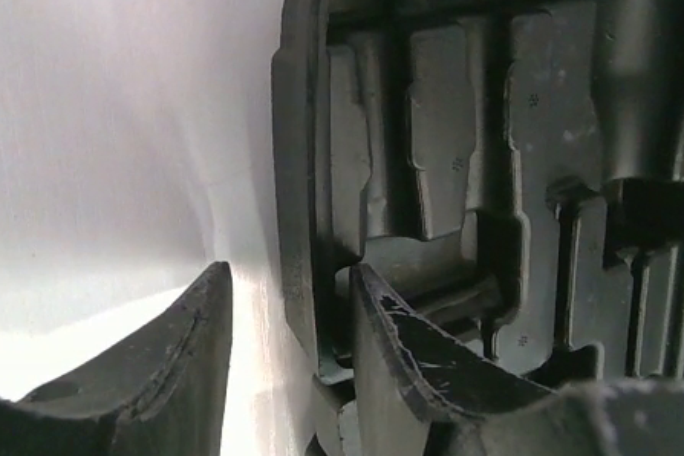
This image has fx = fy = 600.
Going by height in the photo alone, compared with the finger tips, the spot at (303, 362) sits lower.
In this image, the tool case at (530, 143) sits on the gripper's right.
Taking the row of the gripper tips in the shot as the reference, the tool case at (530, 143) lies above it.
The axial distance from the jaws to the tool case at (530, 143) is 0.030 metres.
